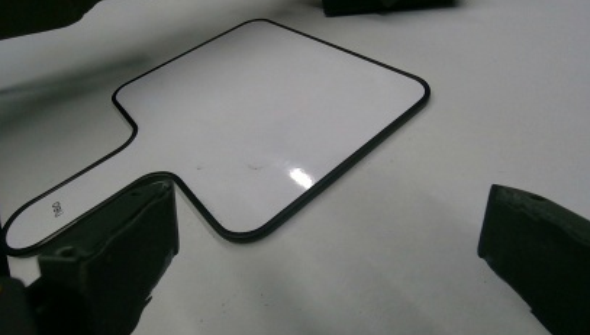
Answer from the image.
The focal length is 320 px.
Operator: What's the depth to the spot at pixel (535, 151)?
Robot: 162mm
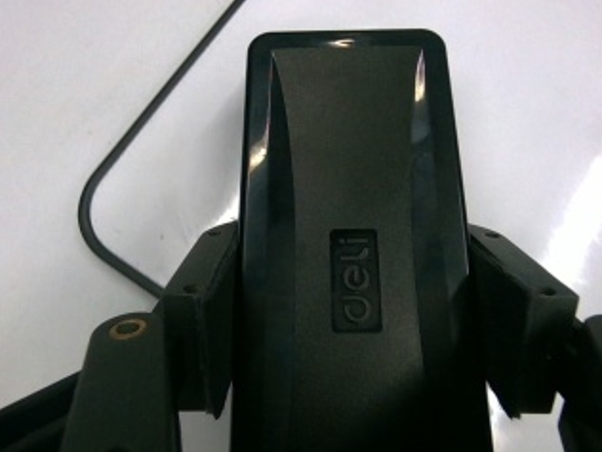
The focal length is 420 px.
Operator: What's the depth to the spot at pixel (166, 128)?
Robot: 136mm
